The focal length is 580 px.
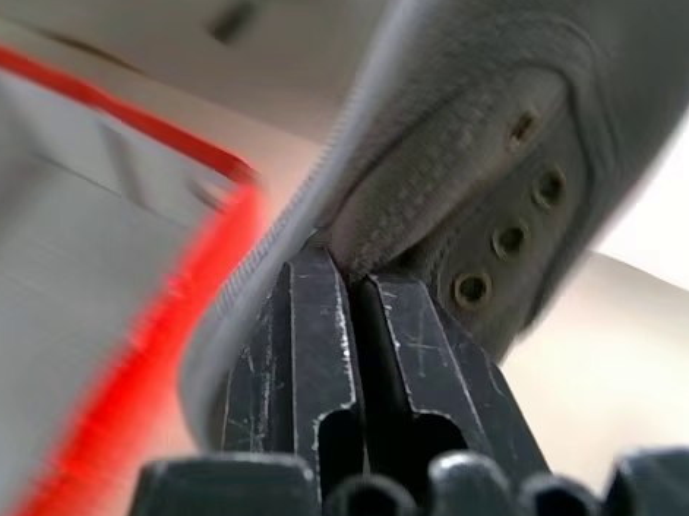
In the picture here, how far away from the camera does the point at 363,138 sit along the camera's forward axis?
9.6 cm

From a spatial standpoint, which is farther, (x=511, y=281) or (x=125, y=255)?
(x=125, y=255)

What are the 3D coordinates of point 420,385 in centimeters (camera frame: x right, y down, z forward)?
(0.9, 1.4, 6.7)

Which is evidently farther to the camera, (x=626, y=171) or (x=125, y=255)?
(x=125, y=255)

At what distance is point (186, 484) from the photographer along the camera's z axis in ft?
0.18

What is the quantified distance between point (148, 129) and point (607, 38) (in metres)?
0.20

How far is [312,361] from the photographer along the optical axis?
6.7cm

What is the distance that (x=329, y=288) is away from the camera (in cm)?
8.5

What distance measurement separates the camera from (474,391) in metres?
0.07

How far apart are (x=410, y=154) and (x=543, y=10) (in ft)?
0.12

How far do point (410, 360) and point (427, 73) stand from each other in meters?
0.05

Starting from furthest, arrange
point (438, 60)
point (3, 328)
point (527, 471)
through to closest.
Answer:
point (3, 328)
point (438, 60)
point (527, 471)

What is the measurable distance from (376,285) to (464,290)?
2.7cm

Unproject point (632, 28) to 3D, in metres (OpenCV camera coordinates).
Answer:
(0.055, -0.044, 0.113)

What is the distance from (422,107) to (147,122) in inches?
7.64

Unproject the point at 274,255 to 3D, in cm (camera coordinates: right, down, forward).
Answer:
(-1.2, -0.1, 10.1)

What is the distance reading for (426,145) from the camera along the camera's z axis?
0.10 metres

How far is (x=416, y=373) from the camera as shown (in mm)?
68

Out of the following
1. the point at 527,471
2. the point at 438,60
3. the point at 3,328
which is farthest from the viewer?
the point at 3,328

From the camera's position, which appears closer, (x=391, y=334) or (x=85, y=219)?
(x=391, y=334)

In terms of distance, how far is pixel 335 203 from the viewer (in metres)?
0.10

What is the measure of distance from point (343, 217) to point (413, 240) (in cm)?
1.3

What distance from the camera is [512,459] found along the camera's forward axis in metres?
0.06
